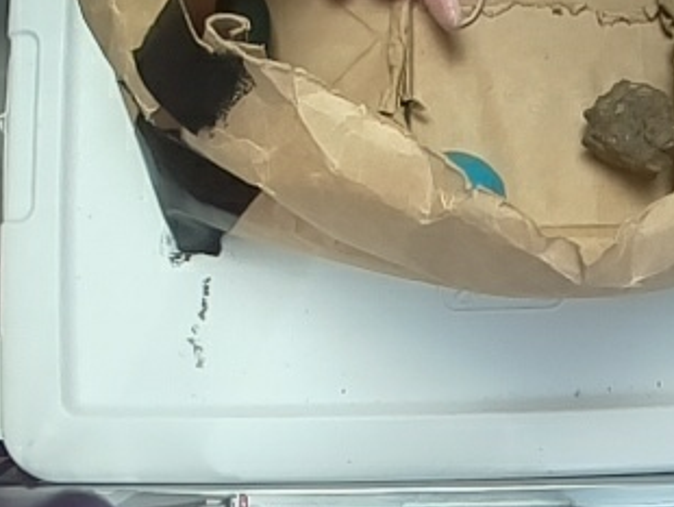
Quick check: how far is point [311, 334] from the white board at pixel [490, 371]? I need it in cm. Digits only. 7.2
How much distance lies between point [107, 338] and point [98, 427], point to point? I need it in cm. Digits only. 3.6
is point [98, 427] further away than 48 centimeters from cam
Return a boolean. false
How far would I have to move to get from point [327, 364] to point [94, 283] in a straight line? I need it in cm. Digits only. 10.2
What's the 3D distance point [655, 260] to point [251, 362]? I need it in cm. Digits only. 17.5
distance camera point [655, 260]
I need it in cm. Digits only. 15.6
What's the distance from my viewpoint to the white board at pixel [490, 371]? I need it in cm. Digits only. 27.9
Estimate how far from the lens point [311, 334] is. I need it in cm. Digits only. 28.8
